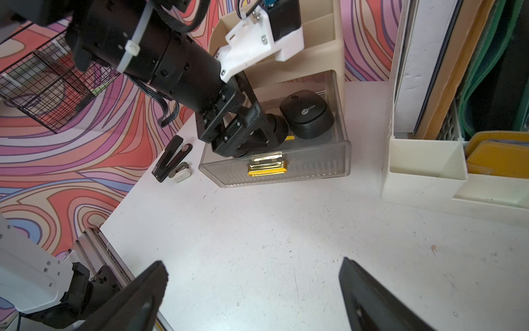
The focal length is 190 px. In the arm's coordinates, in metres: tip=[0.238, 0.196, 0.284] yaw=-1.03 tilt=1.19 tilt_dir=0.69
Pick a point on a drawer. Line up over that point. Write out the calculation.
Drawer: pixel (314, 168)
Spot straight below the gripper: (314, 313)
Gap right in the image ≈ 0.042 m
Gap up in the image ≈ 0.126 m
Image right, in the arm's axes = (cos(yaw), sin(yaw)) = (cos(-1.03), sin(-1.03)) = (0.515, -0.857)
Image up, in the arm's axes = (-sin(yaw), cos(yaw)) = (0.857, 0.515)
Move = gap right * image right + gap up * image up = 0.042 * (0.515, -0.857) + 0.126 * (0.857, 0.515) = (0.130, 0.029) m
New position = tip + move = (0.238, 0.196) + (0.130, 0.029) = (0.368, 0.225) m
Distance to move = sqrt(0.130^2 + 0.029^2) = 0.133 m
Already lined up (within 0.02 m)? 0.133 >= 0.02, so no
